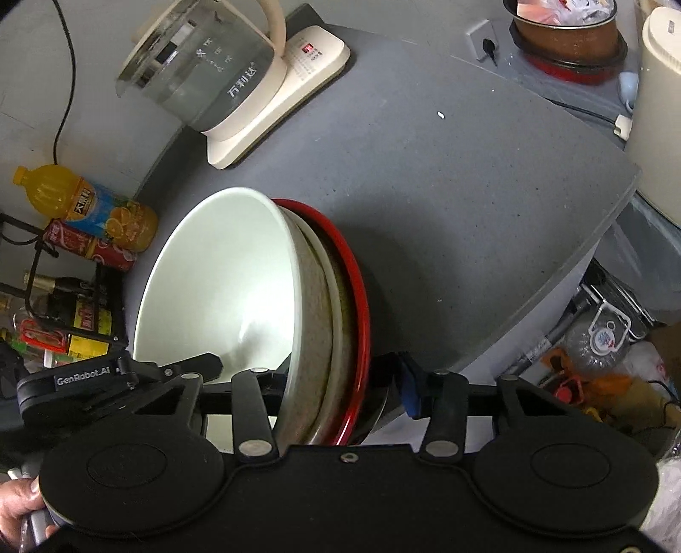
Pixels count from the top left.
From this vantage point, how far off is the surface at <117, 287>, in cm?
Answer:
47.7
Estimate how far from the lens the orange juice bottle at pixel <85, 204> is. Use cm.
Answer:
33.3
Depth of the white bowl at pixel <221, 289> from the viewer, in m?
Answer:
0.193
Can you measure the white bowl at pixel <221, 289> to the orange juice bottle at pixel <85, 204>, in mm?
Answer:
355
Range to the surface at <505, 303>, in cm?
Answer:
15.7
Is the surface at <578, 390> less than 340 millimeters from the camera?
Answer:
No
